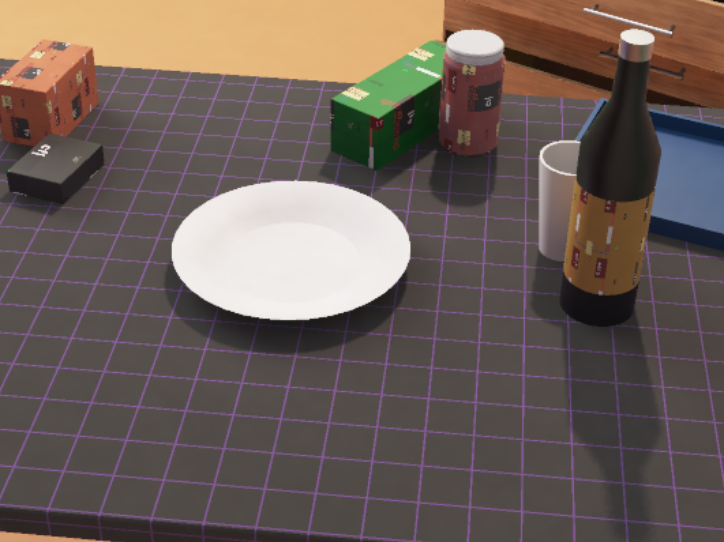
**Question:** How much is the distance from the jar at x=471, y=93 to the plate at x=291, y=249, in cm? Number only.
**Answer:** 29

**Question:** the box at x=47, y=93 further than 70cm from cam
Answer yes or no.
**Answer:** Yes

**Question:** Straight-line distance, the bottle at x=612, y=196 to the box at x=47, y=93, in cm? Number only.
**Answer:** 68

